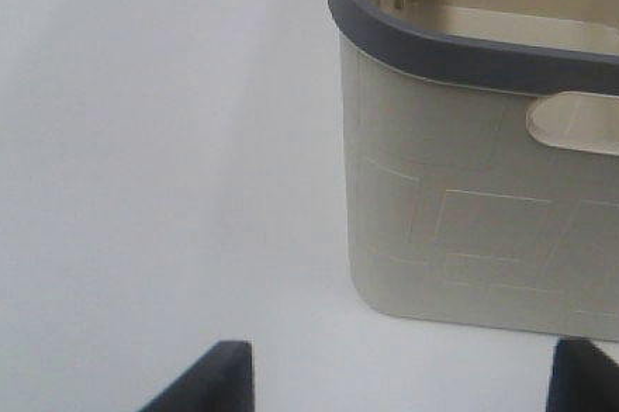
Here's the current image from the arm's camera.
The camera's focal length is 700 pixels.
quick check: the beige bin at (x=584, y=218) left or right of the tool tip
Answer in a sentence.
It's right for the beige bin at (x=584, y=218).
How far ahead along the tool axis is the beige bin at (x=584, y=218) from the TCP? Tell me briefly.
188 mm.
